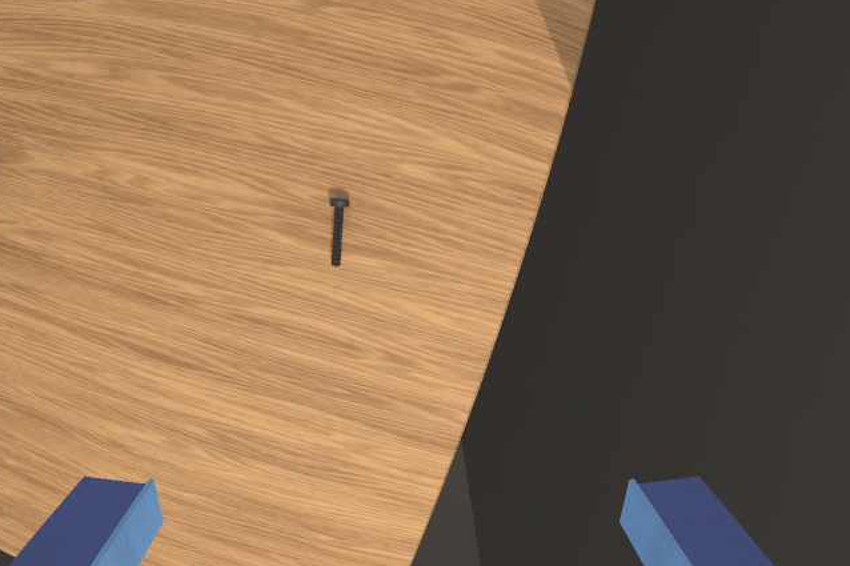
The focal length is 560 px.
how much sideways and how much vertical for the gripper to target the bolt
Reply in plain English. The lateral and vertical move bringing the gripper in line with the bolt is 3.0 cm to the left and 1.6 cm up.
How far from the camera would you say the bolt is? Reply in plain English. Measured from the camera, the bolt is 31.2 cm away.
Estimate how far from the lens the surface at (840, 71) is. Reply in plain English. The surface at (840, 71) is at a depth of 22.1 cm.
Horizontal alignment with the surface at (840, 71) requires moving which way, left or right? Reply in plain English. For alignment with the surface at (840, 71), the direction of travel is right.
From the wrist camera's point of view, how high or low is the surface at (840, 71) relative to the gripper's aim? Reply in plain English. The up/down move of the end effector in its own frame that lines it up with the surface at (840, 71) is 12.3 cm up.
